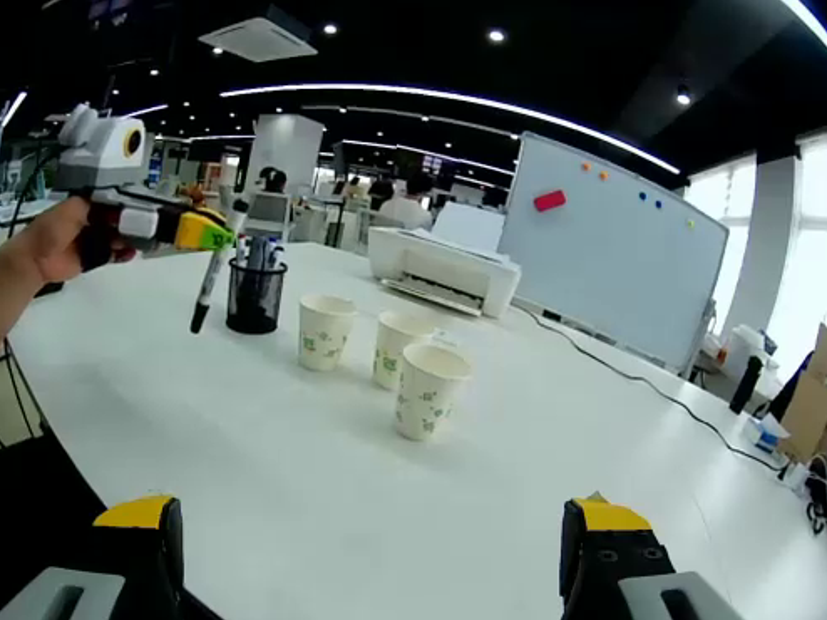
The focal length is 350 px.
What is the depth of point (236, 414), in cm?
32.7
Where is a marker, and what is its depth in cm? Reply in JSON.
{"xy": [238, 217], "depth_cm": 26.5}
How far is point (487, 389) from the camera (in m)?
0.50
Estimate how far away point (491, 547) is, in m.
0.24
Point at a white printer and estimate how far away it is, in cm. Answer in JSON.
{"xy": [464, 279], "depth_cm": 91.2}
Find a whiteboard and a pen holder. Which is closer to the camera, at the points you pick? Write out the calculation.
Whiteboard: at (613, 262), depth ≈ 99.8 cm
Pen holder: at (253, 287), depth ≈ 47.6 cm
Comparison: 47.6 < 99.8
Closer to the camera: pen holder
